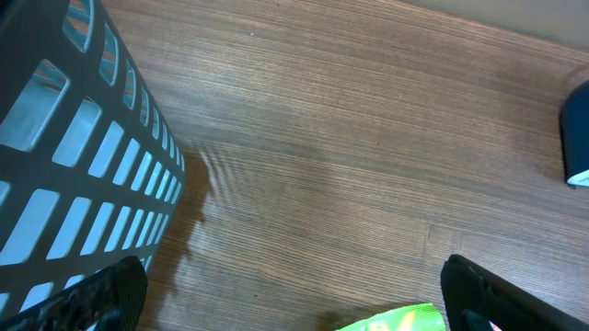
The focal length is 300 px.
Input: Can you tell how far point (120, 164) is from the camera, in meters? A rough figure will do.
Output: ~0.16 meters
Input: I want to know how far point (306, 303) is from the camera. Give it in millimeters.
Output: ~301 millimeters
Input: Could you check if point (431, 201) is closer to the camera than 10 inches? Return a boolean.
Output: false
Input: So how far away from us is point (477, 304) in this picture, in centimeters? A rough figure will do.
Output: ~8 centimeters
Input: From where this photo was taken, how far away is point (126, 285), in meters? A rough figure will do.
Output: ~0.09 meters
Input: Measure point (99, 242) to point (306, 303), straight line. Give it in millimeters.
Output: ~207 millimeters
